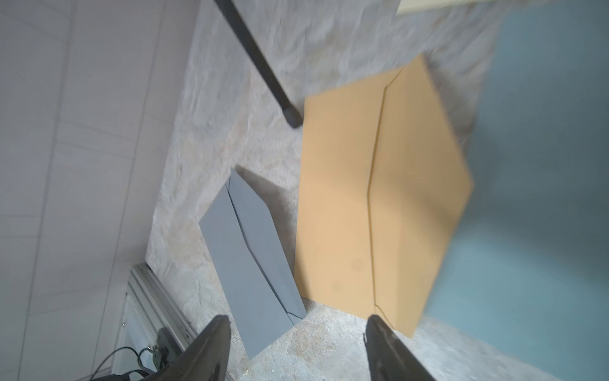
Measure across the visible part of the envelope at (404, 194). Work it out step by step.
True size ≈ 15.7 cm
Opposite edges: (299, 188), (467, 199)
Size in the image = √((467 − 299)² + (199 − 188)²) = 168 px
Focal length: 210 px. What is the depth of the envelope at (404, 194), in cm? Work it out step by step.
Depth = focal length × true size ÷ size in the image = 210 × 15.7 ÷ 168 = 19.6 cm
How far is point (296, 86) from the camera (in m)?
0.272
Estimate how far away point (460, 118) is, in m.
0.169
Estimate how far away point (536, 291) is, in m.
0.138
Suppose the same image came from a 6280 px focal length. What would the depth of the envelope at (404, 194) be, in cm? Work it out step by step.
Depth = focal length × true size ÷ size in the image = 6280 × 15.7 ÷ 168 = 586.9 cm
